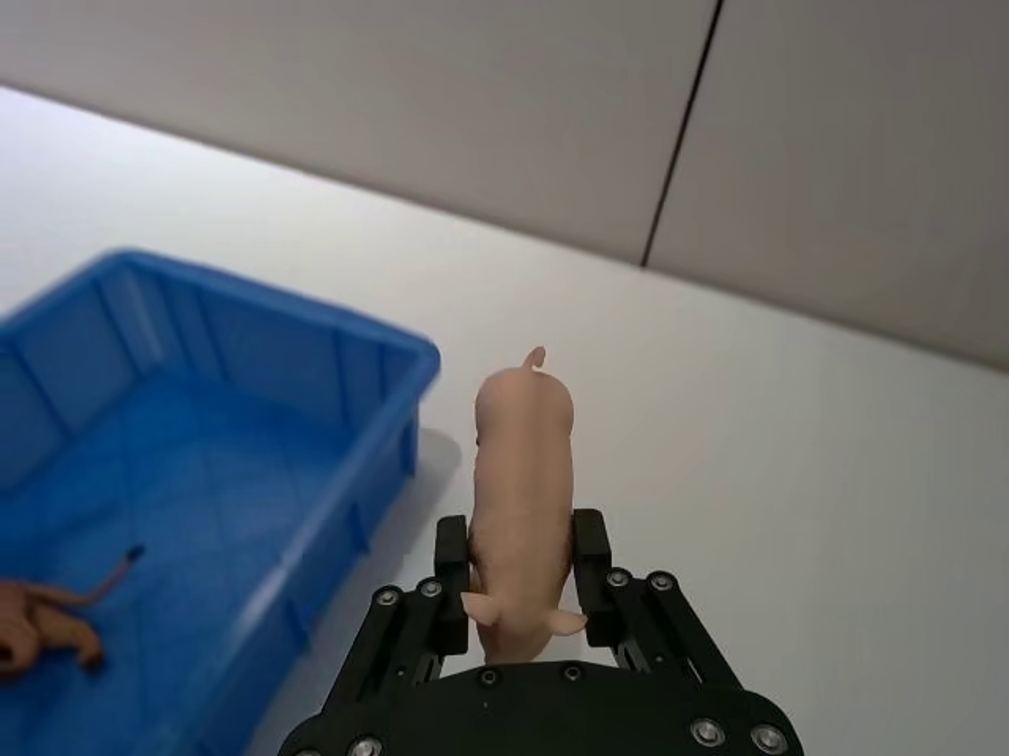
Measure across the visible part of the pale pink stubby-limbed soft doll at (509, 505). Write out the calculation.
True span ≈ 2.7 cm
Edges: (474, 507), (573, 502)
Apparent span = √((573 - 474)² + (507 - 502)²) = 99 px
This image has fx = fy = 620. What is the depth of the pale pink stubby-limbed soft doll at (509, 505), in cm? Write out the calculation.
Distance from the camera = focal length · true span / apparent span = 620 · 2.7 / 99 = 16.9 cm
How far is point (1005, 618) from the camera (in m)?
0.28
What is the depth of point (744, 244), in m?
0.43
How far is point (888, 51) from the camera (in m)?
0.34
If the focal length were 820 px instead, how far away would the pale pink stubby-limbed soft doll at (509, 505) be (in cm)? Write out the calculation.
Distance from the camera = focal length · true span / apparent span = 820 · 2.7 / 99 = 22.4 cm
